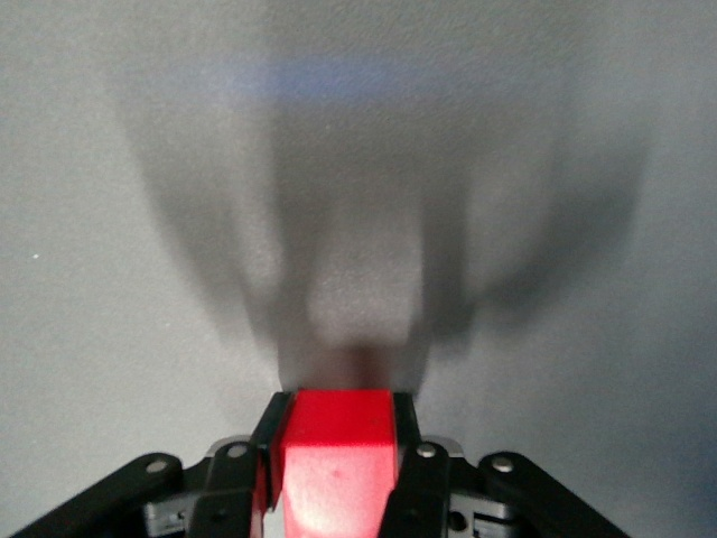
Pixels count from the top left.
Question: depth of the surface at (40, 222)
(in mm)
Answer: 126 millimeters

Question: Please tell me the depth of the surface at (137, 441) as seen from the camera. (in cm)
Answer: 17.0 centimeters

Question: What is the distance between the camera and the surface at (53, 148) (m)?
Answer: 0.116 meters

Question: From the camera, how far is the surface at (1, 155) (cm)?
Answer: 11.6 centimeters

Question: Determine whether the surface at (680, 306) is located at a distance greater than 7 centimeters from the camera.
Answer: Yes

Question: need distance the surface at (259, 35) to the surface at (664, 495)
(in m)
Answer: 0.237 meters

